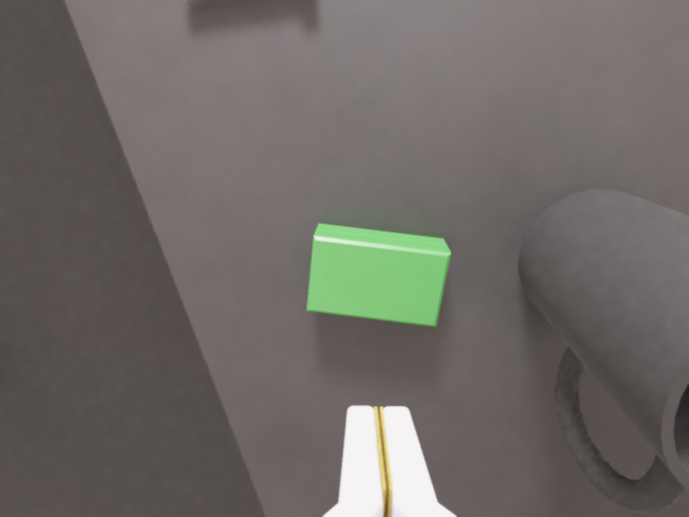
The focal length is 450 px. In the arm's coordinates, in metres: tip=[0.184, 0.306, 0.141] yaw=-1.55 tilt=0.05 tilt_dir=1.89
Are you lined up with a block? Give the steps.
Block: at (377, 275)
Spot straight below the gripper: (373, 296)
Error right in the picture ≈ 0.001 m
Error up in the picture ≈ 0.010 m
Picture right, in the arm's axes = (cos(yaw), sin(yaw)) = (cos(-1.55), sin(-1.55)) = (0.021, -1.000)
Picture up, in the arm's axes = (-sin(yaw), cos(yaw)) = (1.000, 0.021)
Move = error right × picture right + error up × picture up = 0.001 × (0.021, -1.000) + 0.010 × (1.000, 0.021) = (0.010, -0.001) m
Target = tip + move = (0.184, 0.306) + (0.010, -0.001) = (0.194, 0.305) m
Distance to move = √(0.010² + (-0.001)²) = 0.010 m
Lined up (within 0.02 m)? 0.010 < 0.02, so yes
